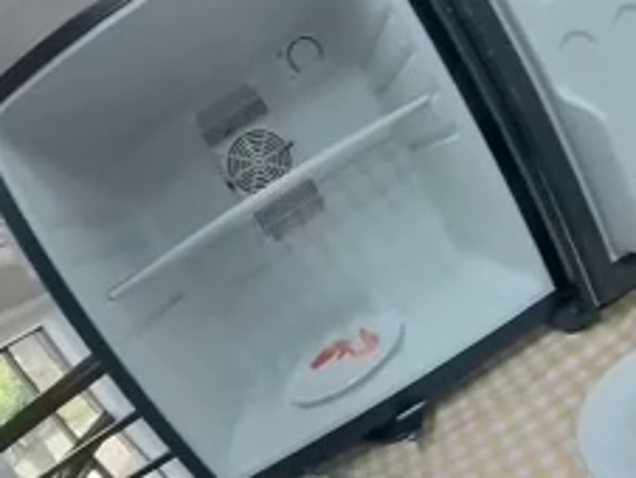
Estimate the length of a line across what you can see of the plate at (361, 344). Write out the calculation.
Physical size ≈ 15.7 cm
Opposite edges: (289, 393), (402, 318)
Size in the image = sqrt((402 - 289)^2 + (393 - 318)^2) = 136 px
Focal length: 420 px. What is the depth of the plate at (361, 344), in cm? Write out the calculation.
Depth = focal length * physical size / size in the image = 420 * 15.7 / 136 = 48.5 cm
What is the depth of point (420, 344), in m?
0.432
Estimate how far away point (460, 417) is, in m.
0.396
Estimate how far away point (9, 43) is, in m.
2.161
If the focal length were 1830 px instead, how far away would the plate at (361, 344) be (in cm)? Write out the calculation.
Depth = focal length * physical size / size in the image = 1830 * 15.7 / 136 = 211.3 cm
